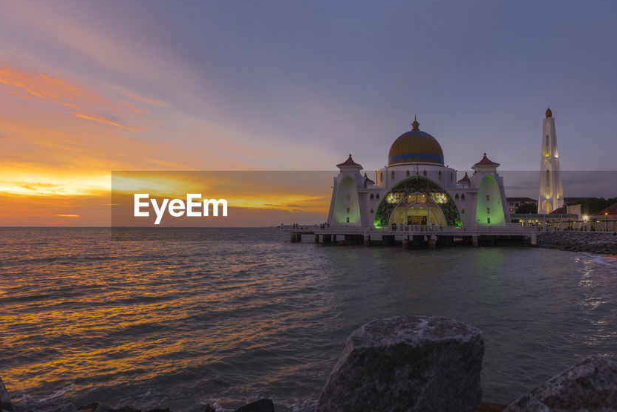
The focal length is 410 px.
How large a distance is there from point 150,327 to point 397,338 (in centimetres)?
1542

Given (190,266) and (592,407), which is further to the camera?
(190,266)

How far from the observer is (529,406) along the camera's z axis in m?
3.24

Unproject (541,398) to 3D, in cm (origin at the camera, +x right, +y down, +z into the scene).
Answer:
(165, 140, 325)

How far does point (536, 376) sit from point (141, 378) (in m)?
10.3

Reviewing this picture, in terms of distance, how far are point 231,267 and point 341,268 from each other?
1067 cm

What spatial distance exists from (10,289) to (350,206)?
62.0 meters

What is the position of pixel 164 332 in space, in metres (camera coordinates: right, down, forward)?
(-5.61, 4.93, 15.31)

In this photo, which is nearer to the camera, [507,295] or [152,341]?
[152,341]

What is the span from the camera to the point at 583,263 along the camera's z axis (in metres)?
42.7

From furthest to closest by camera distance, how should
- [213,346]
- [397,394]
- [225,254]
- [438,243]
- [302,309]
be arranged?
[438,243] > [225,254] > [302,309] > [213,346] > [397,394]

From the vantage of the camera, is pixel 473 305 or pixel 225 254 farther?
pixel 225 254

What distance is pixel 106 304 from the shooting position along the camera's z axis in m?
20.6

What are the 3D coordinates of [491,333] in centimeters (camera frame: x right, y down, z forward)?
(623, 448, 1538)

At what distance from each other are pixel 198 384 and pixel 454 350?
30.3 feet

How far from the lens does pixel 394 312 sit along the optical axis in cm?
1904

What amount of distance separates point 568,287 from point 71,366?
2683 cm

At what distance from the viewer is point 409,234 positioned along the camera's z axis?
65.8 metres

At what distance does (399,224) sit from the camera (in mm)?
80778

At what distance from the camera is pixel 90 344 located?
13.7m

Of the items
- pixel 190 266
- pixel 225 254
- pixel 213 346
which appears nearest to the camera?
pixel 213 346

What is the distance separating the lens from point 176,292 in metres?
24.5

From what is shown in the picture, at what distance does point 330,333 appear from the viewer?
1539 cm
